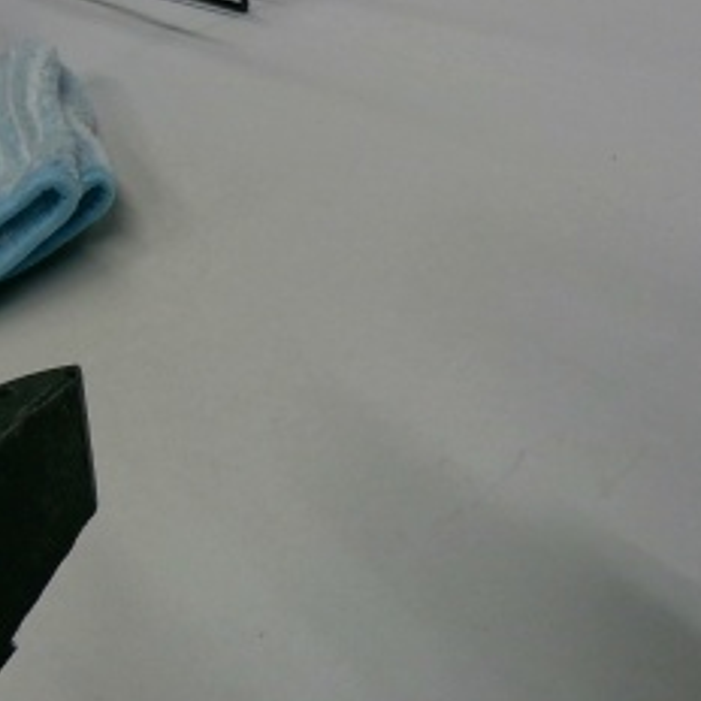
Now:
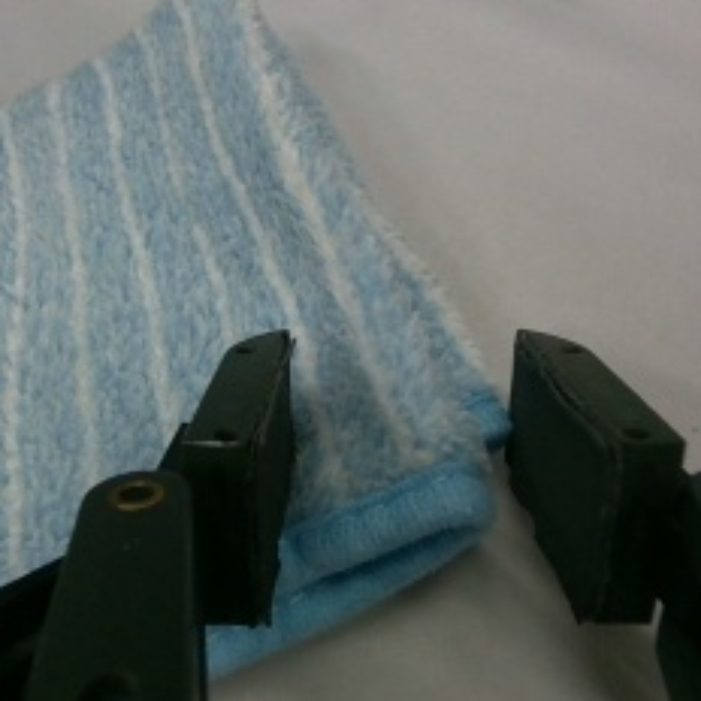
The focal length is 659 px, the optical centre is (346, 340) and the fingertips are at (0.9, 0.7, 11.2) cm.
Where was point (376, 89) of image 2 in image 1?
[124, 94]
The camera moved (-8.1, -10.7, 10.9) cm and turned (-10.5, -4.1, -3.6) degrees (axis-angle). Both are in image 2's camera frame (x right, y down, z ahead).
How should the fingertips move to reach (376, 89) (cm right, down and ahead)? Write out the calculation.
In image 1: (124, 94)
Lens distortion: small
With the camera's turn undone = (124, 94) rotated by (10.5, 4.1, 3.6) degrees = (178, -62)
Parallax in x = 178 - 376 = -198 px
Pixels from centre = 178 - 346 = -168 px
Depth = (focal length * move right - pixels from centre * move ahead) / parallax = (659 * (-8.1) - (-168) * 10.9) / (-198) = (-5337.9 - (-1831.2)) / (-198) = -3506.7 / (-198) = 17.7 cm
Right of the camera = (x - centre x) * depth / focal length = (376 - 346) * 17.7 / 659 = 0.8 cm
Down from the camera = (y - centre y) * depth / focal length = (89 - 340) * 17.7 / 659 = -6.7 cm
From the fingertips = (right, down, depth) - fingertips = (0.8, -6.7, 17.7) - (0.9, 0.7, 11.2) = (-0.1, -7.4, 6.5) cm
Between the fingers? no
